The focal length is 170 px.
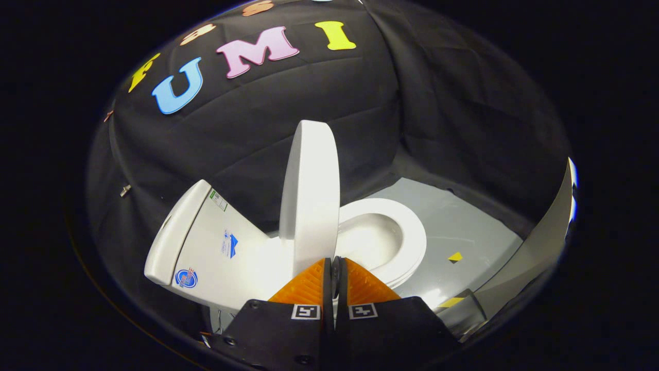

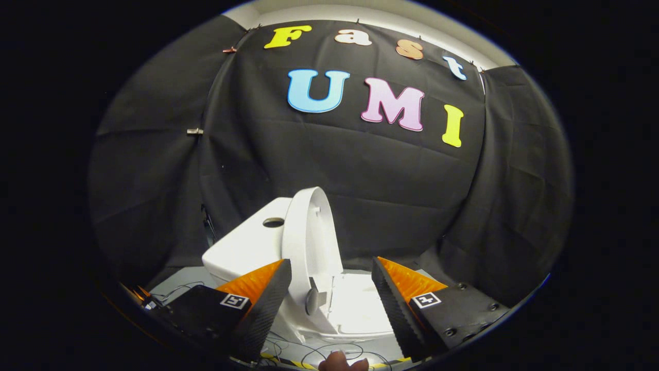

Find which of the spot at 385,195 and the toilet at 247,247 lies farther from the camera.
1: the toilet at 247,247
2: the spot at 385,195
2
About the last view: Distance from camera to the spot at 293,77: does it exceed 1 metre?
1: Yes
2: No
2
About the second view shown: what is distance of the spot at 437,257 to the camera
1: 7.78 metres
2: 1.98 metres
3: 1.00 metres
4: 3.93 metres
3
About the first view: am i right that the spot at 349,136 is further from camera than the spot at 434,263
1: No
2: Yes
2
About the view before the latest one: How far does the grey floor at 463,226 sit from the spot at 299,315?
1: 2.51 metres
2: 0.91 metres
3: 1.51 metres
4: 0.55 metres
2
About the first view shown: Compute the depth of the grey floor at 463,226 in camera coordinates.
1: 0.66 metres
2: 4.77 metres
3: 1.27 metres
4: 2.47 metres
1
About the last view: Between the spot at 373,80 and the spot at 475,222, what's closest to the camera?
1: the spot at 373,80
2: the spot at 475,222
1
